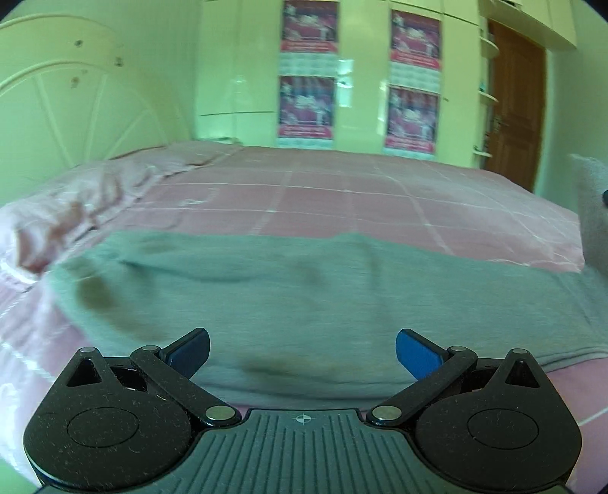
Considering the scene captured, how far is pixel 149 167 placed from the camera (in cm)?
72.4

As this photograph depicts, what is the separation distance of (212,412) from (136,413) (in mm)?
20

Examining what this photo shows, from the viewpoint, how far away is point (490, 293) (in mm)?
286

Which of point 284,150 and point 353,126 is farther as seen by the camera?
point 353,126

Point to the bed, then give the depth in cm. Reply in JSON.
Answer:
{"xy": [342, 198], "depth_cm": 61.1}

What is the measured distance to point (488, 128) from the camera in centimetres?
202.6

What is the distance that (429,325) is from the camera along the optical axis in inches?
9.47

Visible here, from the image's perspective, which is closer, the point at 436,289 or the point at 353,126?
the point at 436,289

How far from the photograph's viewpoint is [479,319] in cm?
24.6

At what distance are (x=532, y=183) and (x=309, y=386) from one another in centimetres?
337.8

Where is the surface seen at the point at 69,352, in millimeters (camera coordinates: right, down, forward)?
(-207, 79, 182)

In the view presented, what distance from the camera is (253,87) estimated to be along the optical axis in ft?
5.511

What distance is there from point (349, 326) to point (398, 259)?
14.4 cm

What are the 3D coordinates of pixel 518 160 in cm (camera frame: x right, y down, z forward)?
(220.3, -104.6, 214.0)

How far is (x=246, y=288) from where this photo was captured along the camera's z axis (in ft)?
0.922

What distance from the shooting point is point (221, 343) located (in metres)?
0.210

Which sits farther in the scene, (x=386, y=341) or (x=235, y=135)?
(x=235, y=135)

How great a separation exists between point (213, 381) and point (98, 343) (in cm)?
11.1
